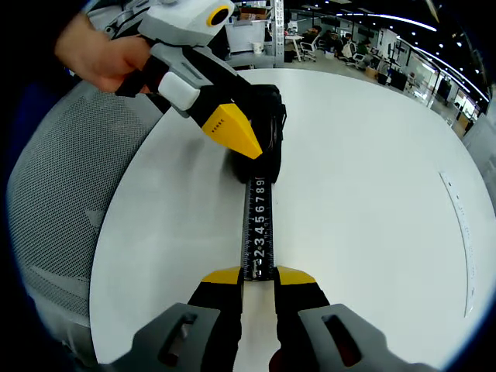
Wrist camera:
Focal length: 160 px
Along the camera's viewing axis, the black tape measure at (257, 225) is 12.8 cm out.
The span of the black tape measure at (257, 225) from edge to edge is 2.3 cm.
